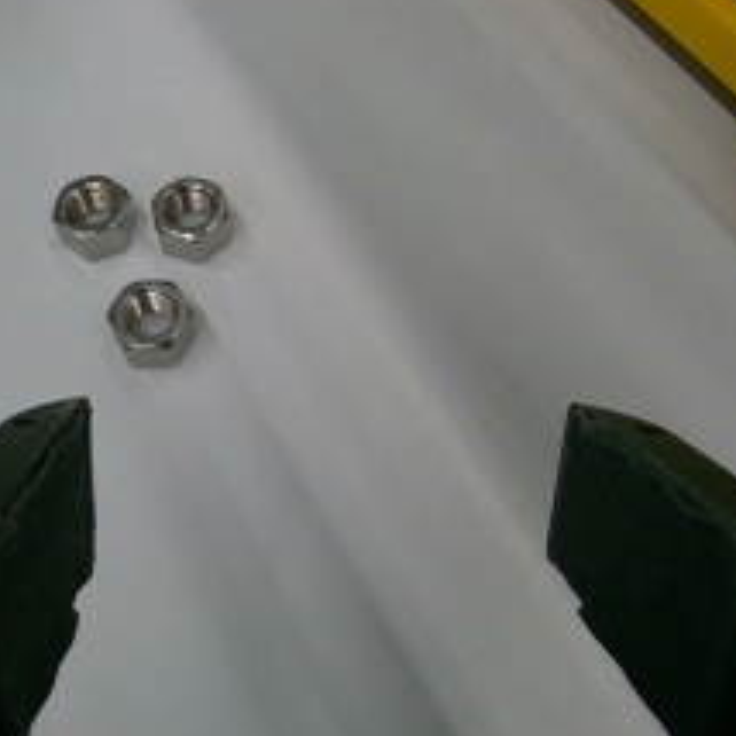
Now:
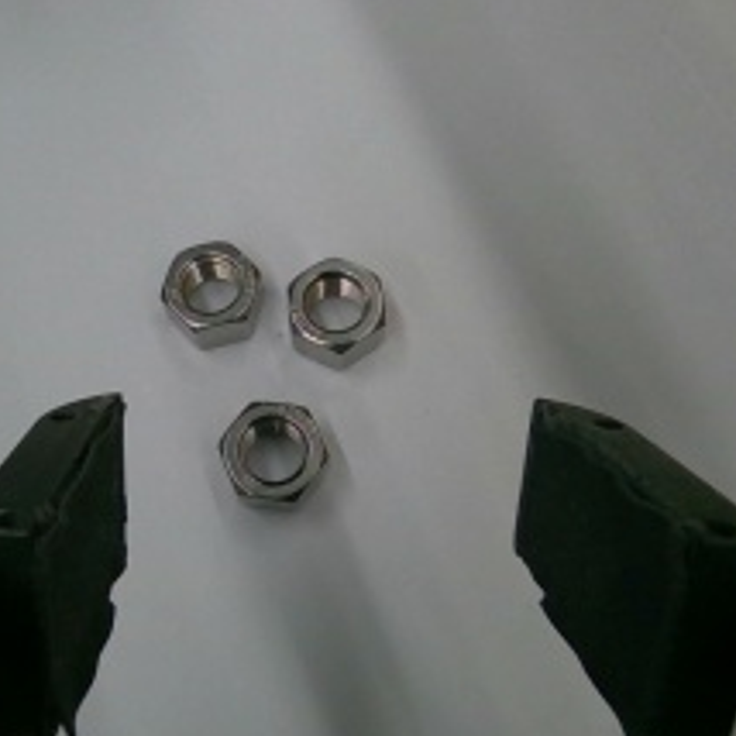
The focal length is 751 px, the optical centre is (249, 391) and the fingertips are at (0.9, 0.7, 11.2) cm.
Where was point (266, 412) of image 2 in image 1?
[142, 286]
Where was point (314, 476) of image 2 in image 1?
[185, 328]
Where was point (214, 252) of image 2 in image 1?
[92, 185]
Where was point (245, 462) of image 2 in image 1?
[129, 324]
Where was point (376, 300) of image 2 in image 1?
[219, 201]
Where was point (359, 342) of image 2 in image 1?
[210, 232]
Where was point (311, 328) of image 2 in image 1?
[170, 225]
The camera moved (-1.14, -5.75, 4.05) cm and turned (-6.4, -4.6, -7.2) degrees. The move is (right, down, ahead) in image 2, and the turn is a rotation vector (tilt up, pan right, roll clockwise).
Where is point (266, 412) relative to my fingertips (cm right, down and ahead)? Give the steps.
Same point in image 1: (142, 286)
Lens distortion: small
Corrected for the turn = (142, 286) rotated by (6.4, 4.6, 7.2) degrees = (221, 191)
Shift in y = 191 - 412 = -221 px
Pixels from centre = 191 - 391 = -200 px
Depth = (focal length * move down - pixels from centre * move ahead) / shift = (751 * (-5.75) - (-200) * 4.05) / (-221) = (-4318.25 - (-810)) / (-221) = -3508.25 / (-221) = 15.9 cm
Right of the camera = (x - centre x) * depth / focal length = (266 - 249) * 15.9 / 751 = 0.4 cm
Down from the camera = (y - centre y) * depth / focal length = (412 - 391) * 15.9 / 751 = 0.4 cm
From the fingertips = (right, down, depth) - fingertips = (0.4, 0.4, 15.9) - (0.9, 0.7, 11.2) = (-0.5, -0.3, 4.7) cm
Is that point where the fingertips would close? no
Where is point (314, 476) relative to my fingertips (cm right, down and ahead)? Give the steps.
Same point in image 1: (185, 328)
Lens distortion: small
Corrected for the turn = (185, 328) rotated by (6.4, 4.6, 7.2) degrees = (259, 239)
Shift in y = 239 - 476 = -237 px
Pixels from centre = 239 - 391 = -152 px
Depth = (focal length * move down - pixels from centre * move ahead) / shift = (751 * (-5.75) - (-152) * 4.05) / (-237) = (-4318.25 - (-615.6)) / (-237) = -3702.65 / (-237) = 15.6 cm
Right of the camera = (x - centre x) * depth / focal length = (314 - 249) * 15.6 / 751 = 1.4 cm
Down from the camera = (y - centre y) * depth / focal length = (476 - 391) * 15.6 / 751 = 1.8 cm
From the fingertips = (right, down, depth) - fingertips = (1.4, 1.8, 15.6) - (0.9, 0.7, 11.2) = (0.5, 1.1, 4.4) cm
Is that point where the fingertips would close? no
